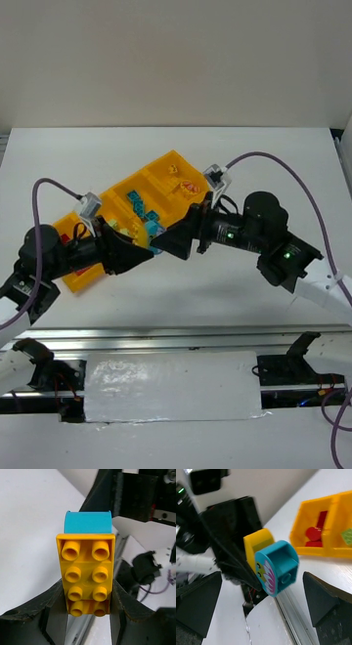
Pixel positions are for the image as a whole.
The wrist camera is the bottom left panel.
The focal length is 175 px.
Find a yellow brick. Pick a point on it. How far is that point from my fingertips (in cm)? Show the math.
Where the fingertips would meet: at (89, 582), depth ~ 14.9 cm
Yellow brick: at (87, 575), depth ~ 11.2 cm
Forward = object depth - fingertip depth = 11.2 - 14.9 = -3.7 cm
Right of the fingertips ~ 0.0 cm
Down from the fingertips ~ -0.9 cm
Total distance = sqrt(forward**2 + right**2 + down**2) = sqrt((-3.7)**2 + 0.0**2 + (-0.9)**2) = 3.8 cm
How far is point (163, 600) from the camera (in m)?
0.725
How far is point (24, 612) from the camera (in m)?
0.073
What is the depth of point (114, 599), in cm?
10.5
